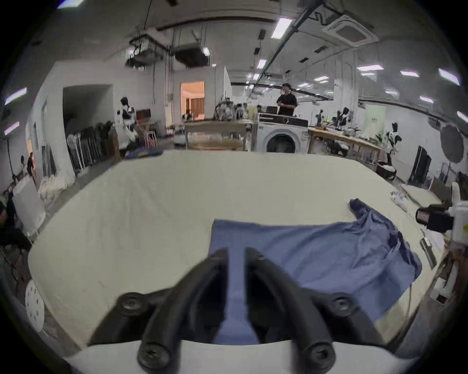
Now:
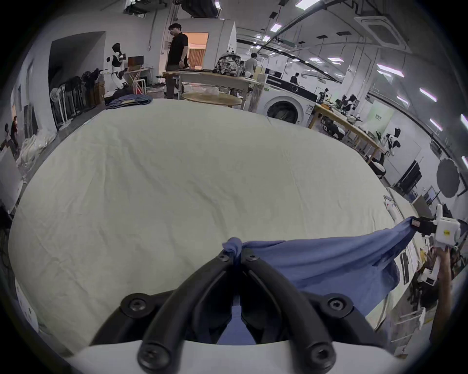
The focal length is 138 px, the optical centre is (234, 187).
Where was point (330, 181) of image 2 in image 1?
[325, 194]
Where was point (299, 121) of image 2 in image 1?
[297, 150]
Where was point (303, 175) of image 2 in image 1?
[296, 194]
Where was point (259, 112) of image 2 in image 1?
[258, 149]
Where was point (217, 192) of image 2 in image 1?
[217, 217]
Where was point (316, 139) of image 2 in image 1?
[312, 161]
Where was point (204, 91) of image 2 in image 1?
[209, 139]
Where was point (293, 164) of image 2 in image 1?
[286, 188]
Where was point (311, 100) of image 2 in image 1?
[304, 126]
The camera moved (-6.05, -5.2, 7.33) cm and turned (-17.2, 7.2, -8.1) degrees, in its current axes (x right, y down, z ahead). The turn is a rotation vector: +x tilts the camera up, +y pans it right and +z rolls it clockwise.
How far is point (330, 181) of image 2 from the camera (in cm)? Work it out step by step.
In image 1: (325, 194)
Lens distortion: too large to triangulate
Depth ≈ 45.6 cm
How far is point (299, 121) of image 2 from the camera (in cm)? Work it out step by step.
In image 1: (297, 150)
Lens distortion: too large to triangulate
Depth ≈ 132.3 cm
